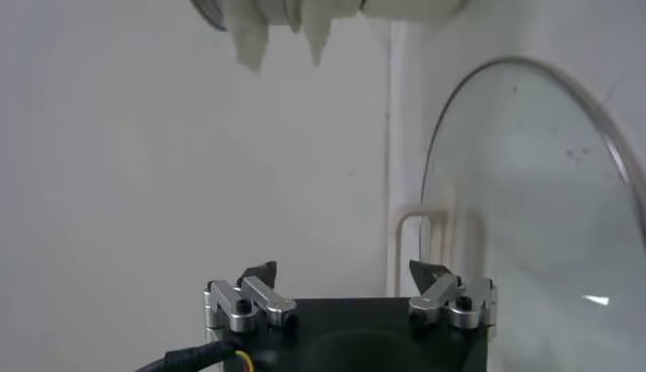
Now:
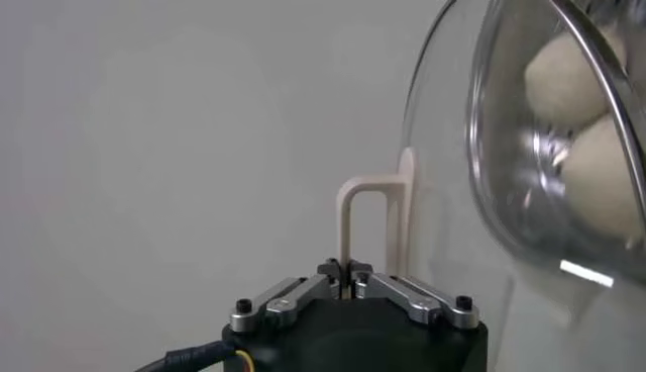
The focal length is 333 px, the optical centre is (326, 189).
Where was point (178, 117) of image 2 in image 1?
[50, 62]
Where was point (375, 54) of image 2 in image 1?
out of view
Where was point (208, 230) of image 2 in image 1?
[95, 166]
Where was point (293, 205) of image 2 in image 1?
[169, 131]
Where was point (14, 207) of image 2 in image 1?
out of view
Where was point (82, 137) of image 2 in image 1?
out of view
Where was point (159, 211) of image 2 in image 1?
[47, 154]
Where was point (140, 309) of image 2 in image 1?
[44, 253]
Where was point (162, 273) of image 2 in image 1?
[59, 214]
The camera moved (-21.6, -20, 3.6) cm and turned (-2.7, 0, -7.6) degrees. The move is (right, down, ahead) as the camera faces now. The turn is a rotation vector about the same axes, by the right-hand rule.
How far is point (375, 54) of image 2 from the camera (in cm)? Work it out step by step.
Match in image 1: out of view, so can't triangulate
Depth by eye ≈ 52.1 cm
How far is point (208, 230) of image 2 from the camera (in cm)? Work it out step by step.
Match in image 1: (95, 166)
Lens distortion: small
With the camera's turn undone = (95, 166) rotated by (2.7, 0, 7.6) degrees = (100, 120)
Parallax in y = 120 − 230 = -110 px
Pixels from centre = 120 − 189 = -69 px
Depth = (focal length × move down − pixels from centre × move ahead) / parallax = (333 × (-20) − (-69) × 3.6) / (-110) = (-6660 − (-248.4)) / (-110) = -6411.6 / (-110) = 58.3 cm
